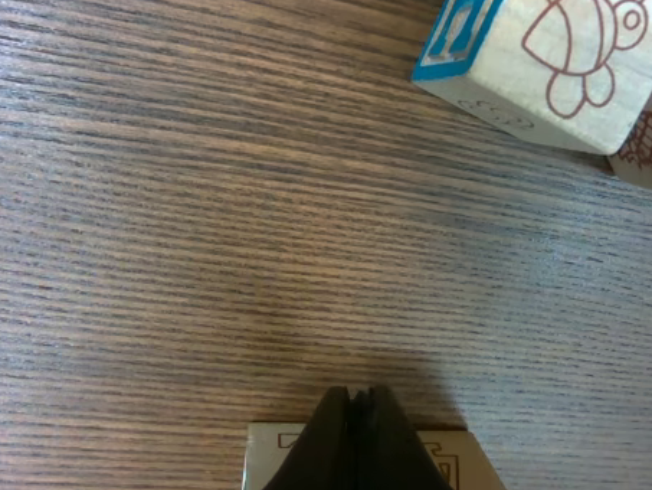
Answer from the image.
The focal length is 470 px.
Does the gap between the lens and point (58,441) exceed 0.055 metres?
yep
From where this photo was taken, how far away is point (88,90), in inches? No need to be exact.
It's about 4 inches away.
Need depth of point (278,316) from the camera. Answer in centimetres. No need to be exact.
Close to 11 centimetres.
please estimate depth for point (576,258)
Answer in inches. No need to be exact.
Maybe 5 inches.
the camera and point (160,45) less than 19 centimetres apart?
yep
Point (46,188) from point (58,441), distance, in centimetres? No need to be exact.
Around 6 centimetres.
